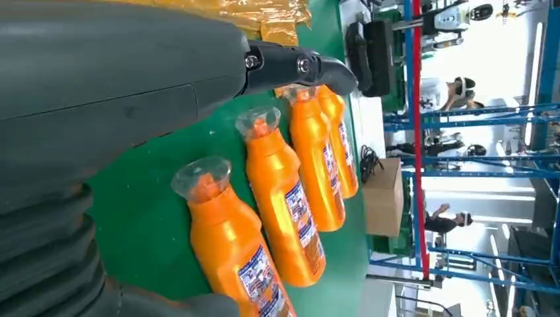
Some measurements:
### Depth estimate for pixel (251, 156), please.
375 millimeters

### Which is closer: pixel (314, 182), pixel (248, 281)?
Pixel (248, 281)

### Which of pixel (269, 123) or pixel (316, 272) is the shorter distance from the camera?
Pixel (269, 123)

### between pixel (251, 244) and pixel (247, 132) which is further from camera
Pixel (247, 132)

